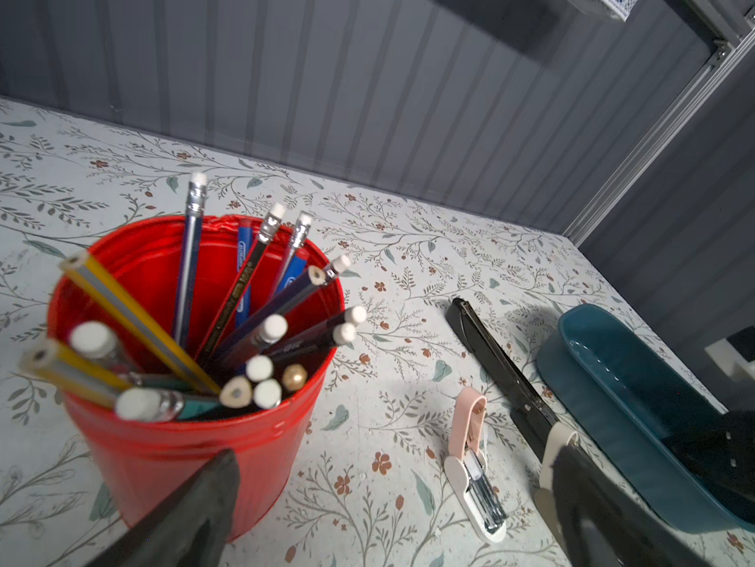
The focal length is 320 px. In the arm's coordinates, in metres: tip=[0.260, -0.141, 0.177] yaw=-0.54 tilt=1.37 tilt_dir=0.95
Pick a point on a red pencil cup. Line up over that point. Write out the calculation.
Red pencil cup: at (147, 457)
Where the gripper would land: below the image
Offset right in the image ≈ -0.070 m
Offset up in the image ≈ 0.004 m
Image right, in the arm's axes = (cos(yaw), sin(yaw)) = (cos(-0.54), sin(-0.54)) = (0.858, -0.514)
Image up, in the arm's axes = (-sin(yaw), cos(yaw)) = (0.514, 0.858)
Move = offset right × image right + offset up × image up = -0.070 × (0.858, -0.514) + 0.004 × (0.514, 0.858) = (-0.058, 0.039) m
Goal = tip + move = (0.260, -0.141) + (-0.058, 0.039) = (0.202, -0.102) m
Length of the move = √((-0.058)² + 0.039²) = 0.070 m
Already lined up (within 0.02 m)? 0.070 ≥ 0.02, so no
